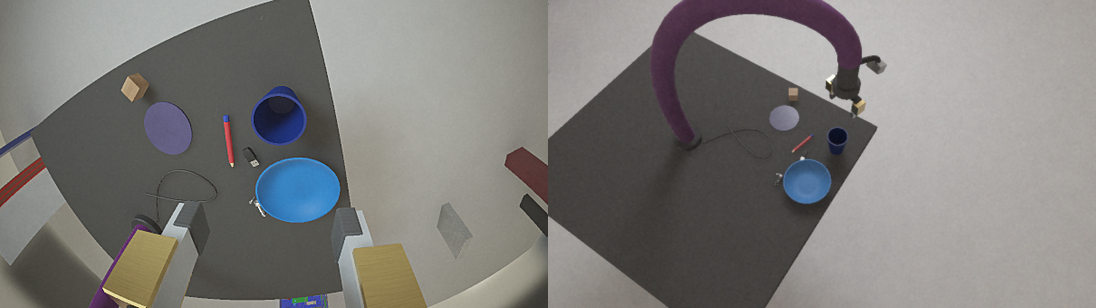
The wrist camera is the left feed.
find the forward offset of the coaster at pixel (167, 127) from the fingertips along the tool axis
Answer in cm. 24.4 cm
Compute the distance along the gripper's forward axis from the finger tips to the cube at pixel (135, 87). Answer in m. 0.216 m
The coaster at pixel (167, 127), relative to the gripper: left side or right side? left
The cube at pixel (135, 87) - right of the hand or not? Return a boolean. false
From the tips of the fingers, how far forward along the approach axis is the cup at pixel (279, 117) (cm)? 23.1 cm
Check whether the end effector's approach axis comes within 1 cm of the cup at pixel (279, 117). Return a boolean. false
